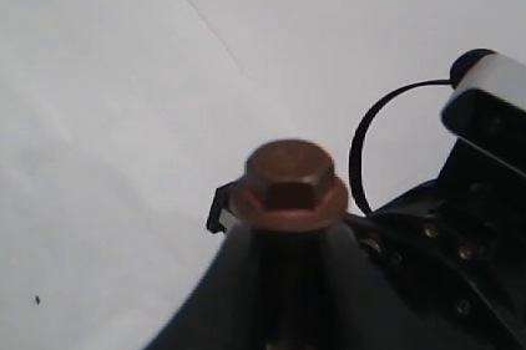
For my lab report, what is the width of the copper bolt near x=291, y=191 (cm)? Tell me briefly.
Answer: Probably around 1.8 cm.
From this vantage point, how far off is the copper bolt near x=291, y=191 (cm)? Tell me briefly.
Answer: Roughly 9.6 cm from the viewpoint.
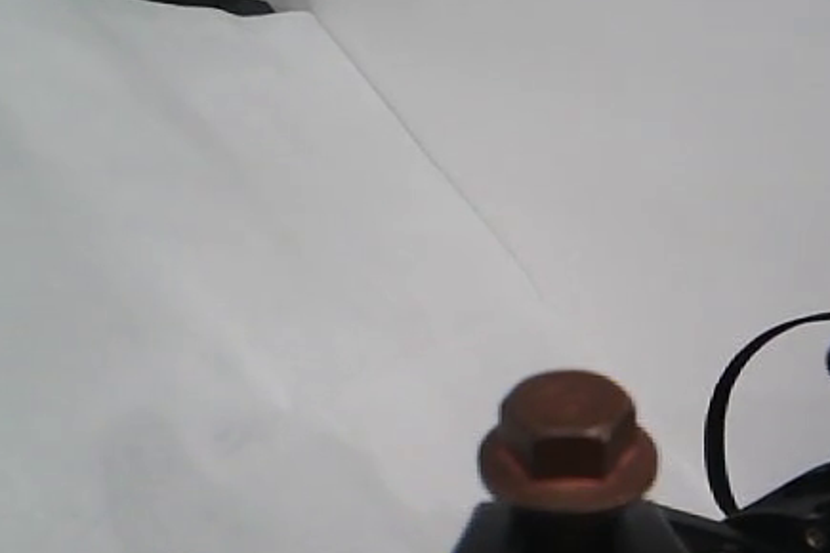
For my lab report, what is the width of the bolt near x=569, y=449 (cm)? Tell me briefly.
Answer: Probably around 1.9 cm.
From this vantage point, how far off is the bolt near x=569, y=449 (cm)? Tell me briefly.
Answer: Roughly 9.9 cm from the viewpoint.
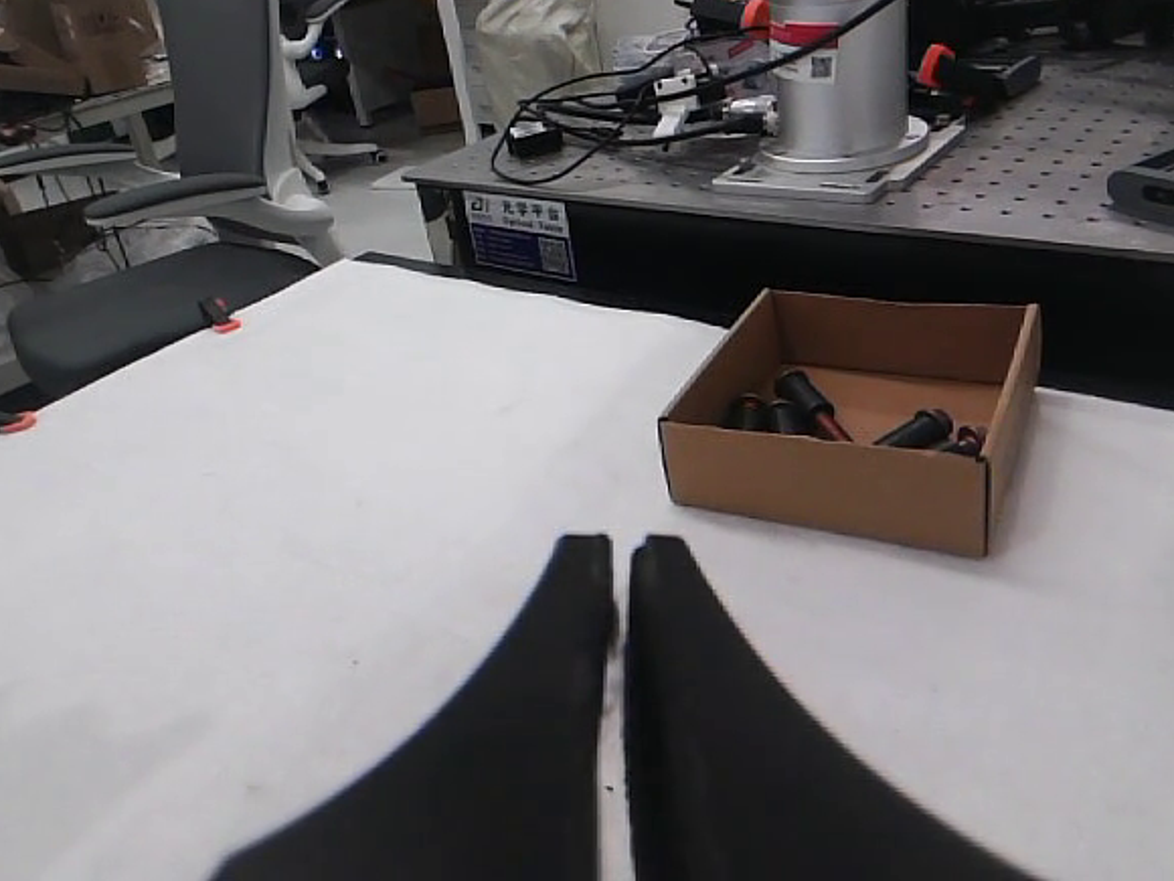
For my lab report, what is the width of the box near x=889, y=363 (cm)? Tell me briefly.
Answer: Probably around 15.8 cm.
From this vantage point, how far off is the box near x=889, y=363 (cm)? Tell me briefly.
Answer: Roughly 56.6 cm from the viewpoint.
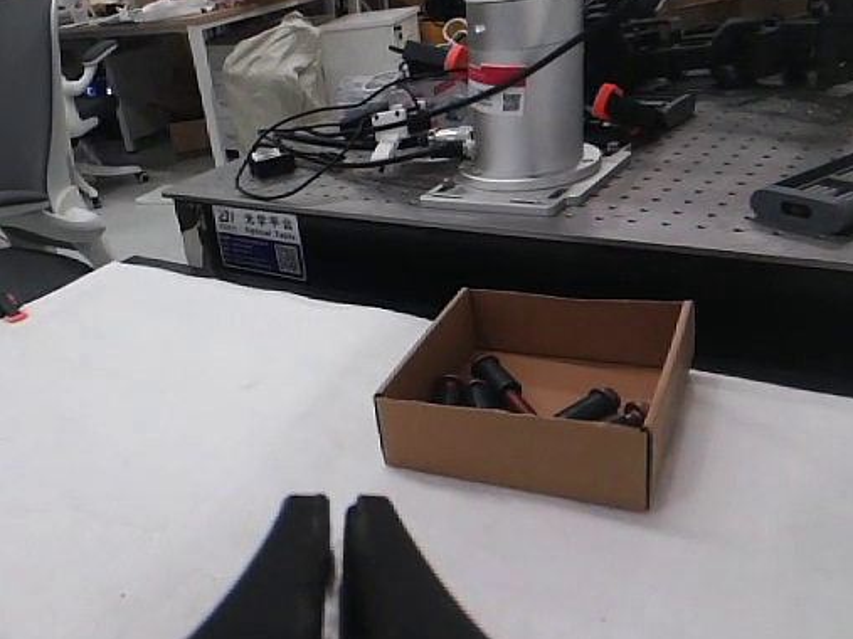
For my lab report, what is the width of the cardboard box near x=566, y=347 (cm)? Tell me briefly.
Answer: Probably around 15.9 cm.
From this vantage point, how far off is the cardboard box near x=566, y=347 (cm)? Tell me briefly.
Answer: Roughly 56.5 cm from the viewpoint.
